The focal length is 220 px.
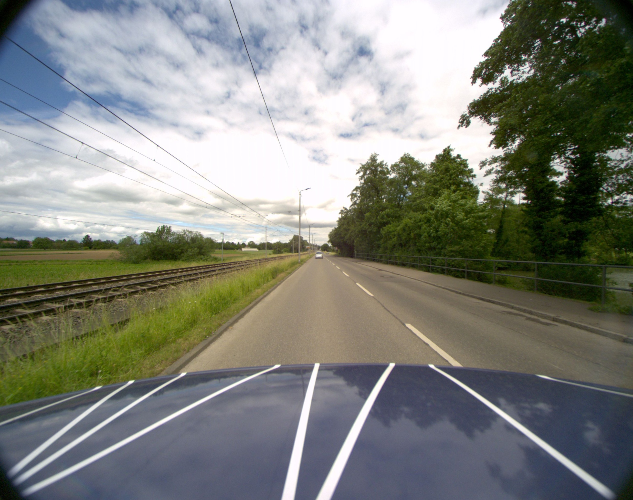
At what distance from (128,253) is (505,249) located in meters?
83.1

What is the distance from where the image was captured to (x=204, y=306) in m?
5.44

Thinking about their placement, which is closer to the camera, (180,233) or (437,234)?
(437,234)

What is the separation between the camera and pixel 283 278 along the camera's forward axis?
13.2 m

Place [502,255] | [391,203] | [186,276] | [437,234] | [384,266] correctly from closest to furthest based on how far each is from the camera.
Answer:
[186,276]
[437,234]
[384,266]
[391,203]
[502,255]

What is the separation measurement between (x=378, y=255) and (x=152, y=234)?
57311 mm

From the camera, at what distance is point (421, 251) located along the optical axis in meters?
18.4

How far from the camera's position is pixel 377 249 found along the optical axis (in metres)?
30.9

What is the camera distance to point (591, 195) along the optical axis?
38.4 ft

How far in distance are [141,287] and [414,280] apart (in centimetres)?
1402

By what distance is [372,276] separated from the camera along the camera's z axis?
1438cm

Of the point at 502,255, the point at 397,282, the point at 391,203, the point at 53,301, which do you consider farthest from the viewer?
the point at 502,255

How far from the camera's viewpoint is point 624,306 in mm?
10405

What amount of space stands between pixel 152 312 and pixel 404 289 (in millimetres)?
8840

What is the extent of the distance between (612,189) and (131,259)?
7225cm

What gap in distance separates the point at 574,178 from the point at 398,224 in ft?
49.2

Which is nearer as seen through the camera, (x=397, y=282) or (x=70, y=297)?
(x=70, y=297)

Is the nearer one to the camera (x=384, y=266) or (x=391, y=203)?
(x=384, y=266)

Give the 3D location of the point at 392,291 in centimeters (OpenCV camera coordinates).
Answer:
(306, 160, 910)

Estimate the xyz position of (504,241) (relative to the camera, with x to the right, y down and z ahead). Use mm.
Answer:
(35871, -2173, 42605)

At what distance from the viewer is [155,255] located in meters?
57.8

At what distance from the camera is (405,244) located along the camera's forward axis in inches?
899

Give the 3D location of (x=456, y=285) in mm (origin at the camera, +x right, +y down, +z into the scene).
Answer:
(6613, 1586, 10633)
